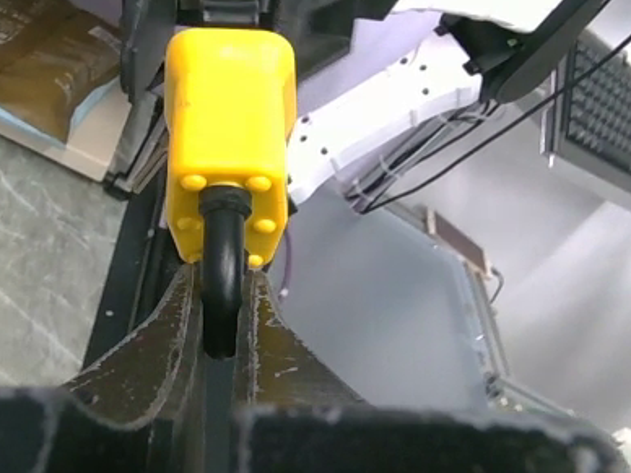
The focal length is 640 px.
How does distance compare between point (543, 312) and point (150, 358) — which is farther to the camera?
point (543, 312)

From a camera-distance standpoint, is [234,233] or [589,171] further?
[589,171]

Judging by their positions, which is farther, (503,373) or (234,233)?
(503,373)

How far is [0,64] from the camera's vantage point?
559 mm

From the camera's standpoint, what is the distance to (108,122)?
2.109 ft

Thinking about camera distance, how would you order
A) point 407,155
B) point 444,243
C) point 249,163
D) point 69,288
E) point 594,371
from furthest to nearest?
point 594,371 > point 444,243 > point 407,155 > point 69,288 > point 249,163

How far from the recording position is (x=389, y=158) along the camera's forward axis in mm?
916

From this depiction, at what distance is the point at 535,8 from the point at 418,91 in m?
0.11

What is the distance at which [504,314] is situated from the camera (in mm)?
1335

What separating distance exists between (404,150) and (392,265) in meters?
0.16

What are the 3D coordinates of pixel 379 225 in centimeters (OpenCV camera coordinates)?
(9.4, -1.8, 96.7)

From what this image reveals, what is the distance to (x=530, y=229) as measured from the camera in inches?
46.73

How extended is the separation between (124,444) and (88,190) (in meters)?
0.61

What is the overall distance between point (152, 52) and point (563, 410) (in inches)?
35.95

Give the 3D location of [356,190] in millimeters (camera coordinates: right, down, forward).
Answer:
(59, -67, 941)

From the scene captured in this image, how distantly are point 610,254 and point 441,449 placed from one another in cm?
133.2

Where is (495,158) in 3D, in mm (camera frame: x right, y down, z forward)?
(294, -129, 1072)

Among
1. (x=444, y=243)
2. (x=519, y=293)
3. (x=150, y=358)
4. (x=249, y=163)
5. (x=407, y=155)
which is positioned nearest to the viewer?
(x=150, y=358)

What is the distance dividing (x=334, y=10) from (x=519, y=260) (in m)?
1.08

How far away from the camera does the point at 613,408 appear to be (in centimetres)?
159.2

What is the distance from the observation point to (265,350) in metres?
0.10

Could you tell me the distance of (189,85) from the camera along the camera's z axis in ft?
0.41

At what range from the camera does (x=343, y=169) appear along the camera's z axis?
3.124 ft
